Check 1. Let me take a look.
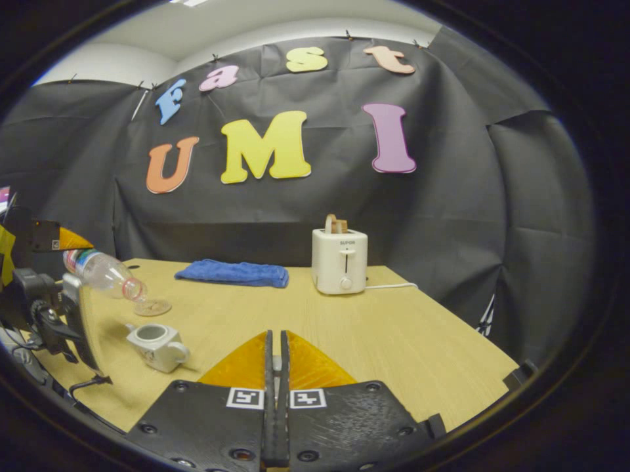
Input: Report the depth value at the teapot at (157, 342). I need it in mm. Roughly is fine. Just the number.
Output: 161
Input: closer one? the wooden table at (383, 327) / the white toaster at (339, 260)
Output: wooden table
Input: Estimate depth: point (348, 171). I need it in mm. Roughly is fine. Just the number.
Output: 668
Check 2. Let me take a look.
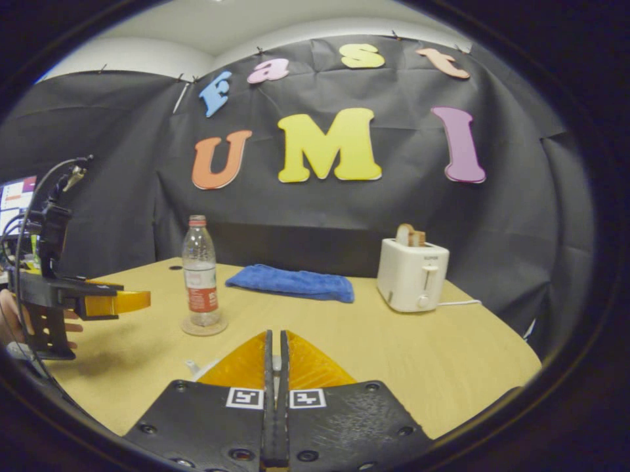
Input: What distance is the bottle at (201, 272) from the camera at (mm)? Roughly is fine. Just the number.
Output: 293
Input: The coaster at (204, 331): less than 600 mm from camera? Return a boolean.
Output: true
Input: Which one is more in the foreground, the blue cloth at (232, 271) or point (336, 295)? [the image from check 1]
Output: point (336, 295)
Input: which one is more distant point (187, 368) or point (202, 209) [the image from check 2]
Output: point (202, 209)
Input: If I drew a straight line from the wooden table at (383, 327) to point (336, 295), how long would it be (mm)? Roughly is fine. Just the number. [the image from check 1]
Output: 184
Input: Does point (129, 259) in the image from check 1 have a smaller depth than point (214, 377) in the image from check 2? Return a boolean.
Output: false
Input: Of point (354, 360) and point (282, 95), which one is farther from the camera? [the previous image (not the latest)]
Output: point (282, 95)
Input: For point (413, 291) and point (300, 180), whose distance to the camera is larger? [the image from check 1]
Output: point (300, 180)
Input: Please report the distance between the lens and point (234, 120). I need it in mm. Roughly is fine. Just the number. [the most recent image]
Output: 787
